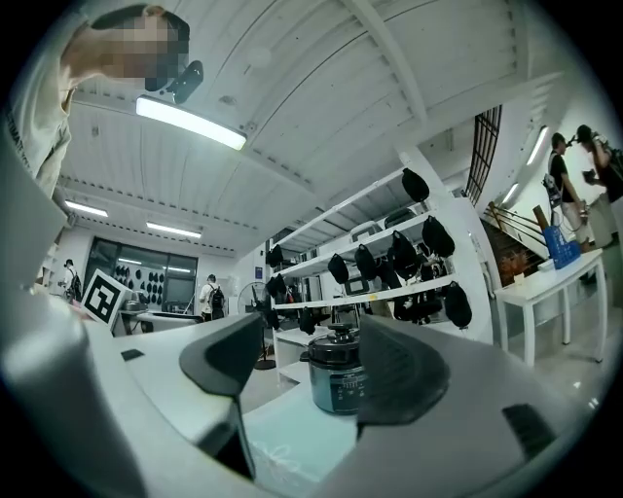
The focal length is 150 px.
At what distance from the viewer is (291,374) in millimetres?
1414

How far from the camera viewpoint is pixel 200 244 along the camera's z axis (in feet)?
13.981

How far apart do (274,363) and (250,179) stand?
309.5 centimetres

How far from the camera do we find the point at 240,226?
349.0 centimetres

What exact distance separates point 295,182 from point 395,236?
1.721m

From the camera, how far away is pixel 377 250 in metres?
1.394

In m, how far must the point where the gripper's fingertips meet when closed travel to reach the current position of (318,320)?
2.945

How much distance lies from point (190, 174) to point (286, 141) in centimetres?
159.6

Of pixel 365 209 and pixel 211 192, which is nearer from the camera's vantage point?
pixel 365 209

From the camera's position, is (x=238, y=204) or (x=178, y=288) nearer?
(x=238, y=204)

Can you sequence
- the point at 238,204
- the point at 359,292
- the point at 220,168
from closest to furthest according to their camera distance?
1. the point at 359,292
2. the point at 220,168
3. the point at 238,204

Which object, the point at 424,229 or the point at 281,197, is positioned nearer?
the point at 424,229

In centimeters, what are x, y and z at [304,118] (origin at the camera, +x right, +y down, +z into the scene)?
(-5.1, -147.4, 140.5)

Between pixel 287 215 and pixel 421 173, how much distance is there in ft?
8.179

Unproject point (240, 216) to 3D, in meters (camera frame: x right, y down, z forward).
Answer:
(-1.529, -0.636, 3.128)

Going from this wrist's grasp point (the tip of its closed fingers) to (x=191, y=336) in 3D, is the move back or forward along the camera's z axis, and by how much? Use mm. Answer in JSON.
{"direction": "back", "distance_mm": 59}

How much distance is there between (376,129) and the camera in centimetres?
156.5

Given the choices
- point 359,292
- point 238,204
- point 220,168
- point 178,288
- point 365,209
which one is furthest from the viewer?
point 178,288

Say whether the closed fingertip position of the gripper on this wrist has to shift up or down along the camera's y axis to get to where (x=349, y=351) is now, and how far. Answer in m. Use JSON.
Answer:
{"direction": "down", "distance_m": 0.259}

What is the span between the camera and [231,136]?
117.0 centimetres

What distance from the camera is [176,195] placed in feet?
6.939

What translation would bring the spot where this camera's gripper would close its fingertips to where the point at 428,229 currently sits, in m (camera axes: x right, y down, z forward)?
(0.723, -0.145, 0.627)

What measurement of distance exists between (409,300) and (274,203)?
283.3cm

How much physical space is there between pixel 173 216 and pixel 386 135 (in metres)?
4.085

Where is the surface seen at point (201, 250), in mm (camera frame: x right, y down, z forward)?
(-3577, 199, 4266)

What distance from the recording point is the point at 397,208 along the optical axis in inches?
58.96

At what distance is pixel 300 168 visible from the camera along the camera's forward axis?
2133mm
